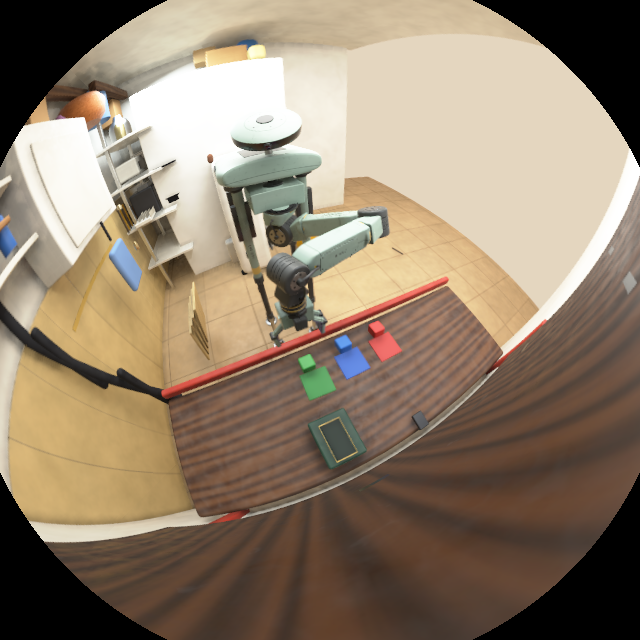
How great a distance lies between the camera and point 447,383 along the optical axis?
2.291 ft

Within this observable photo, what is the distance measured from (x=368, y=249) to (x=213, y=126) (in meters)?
2.066

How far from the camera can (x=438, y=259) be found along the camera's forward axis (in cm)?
226.1

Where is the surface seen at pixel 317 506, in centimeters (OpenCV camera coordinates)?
(-0.4, 26.2, 21.9)

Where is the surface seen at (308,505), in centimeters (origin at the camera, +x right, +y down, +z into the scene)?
(-1.8, 28.6, 24.2)

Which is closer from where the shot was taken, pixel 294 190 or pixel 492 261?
pixel 294 190

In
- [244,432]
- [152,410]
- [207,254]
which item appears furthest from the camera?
[207,254]

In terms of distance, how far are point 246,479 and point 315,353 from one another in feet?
1.706

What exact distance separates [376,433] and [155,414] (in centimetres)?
148.4

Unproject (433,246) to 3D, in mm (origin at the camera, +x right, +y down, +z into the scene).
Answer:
(1491, -966, 2422)

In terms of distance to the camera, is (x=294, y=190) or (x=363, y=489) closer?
(x=363, y=489)

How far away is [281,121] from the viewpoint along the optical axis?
18.57 inches

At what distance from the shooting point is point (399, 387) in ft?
2.312

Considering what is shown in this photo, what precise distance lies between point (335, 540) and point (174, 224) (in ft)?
7.714

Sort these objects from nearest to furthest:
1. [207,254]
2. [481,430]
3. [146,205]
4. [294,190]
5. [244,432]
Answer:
[481,430]
[244,432]
[294,190]
[146,205]
[207,254]

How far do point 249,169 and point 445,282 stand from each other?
1.029m

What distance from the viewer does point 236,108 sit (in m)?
1.049

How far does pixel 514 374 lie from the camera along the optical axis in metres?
0.236

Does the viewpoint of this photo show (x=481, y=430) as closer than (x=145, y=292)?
Yes

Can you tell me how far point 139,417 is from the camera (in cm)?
91.7

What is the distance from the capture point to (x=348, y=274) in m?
2.083

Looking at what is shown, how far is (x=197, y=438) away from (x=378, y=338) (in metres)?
0.786

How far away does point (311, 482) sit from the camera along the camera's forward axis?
527mm
